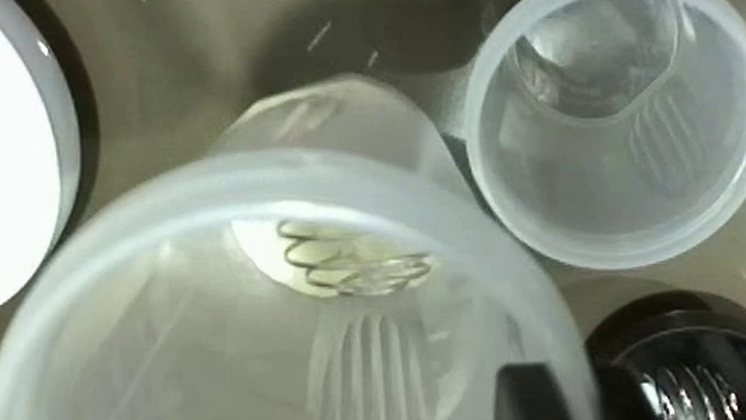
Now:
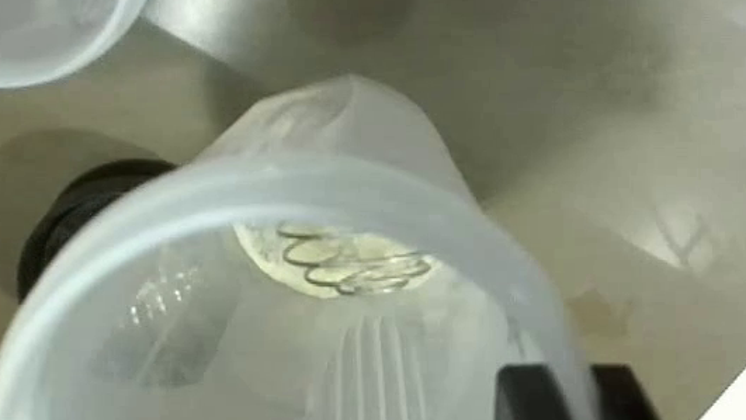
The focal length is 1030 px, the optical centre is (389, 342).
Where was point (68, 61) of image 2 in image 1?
[702, 227]
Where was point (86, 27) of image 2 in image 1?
[703, 192]
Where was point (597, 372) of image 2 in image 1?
on the gripper
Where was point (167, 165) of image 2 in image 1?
[684, 291]
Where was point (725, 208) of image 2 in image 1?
out of view
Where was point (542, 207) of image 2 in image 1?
out of view
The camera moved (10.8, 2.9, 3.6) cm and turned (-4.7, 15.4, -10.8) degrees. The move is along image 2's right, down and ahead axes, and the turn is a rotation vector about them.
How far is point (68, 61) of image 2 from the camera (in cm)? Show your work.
Same point in image 1: (702, 227)
Lens distortion: small
Corrected for the turn = (702, 227) rotated by (4.7, -15.4, 10.8) degrees = (442, 181)
Disparity in x = 442 - 68 = 374 px
Pixels from centre = 442 - 389 = 53 px
Depth = (focal length * move right - pixels from centre * move ahead) / disparity = (1030 * 10.8 - 53 * 3.6) / 374 = (11124 - 190.8) / 374 = 10933.2 / 374 = 29.2 cm
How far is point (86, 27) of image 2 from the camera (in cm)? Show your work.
Same point in image 1: (703, 192)
Lens distortion: small
Corrected for the turn = (703, 192) rotated by (4.7, -15.4, 10.8) degrees = (450, 148)
Disparity in x = 450 - 86 = 364 px
Pixels from centre = 450 - 389 = 61 px
Depth = (focal length * move right - pixels from centre * move ahead) / disparity = (1030 * 10.8 - 61 * 3.6) / 364 = (11124 - 219.6) / 364 = 10904.4 / 364 = 30.0 cm
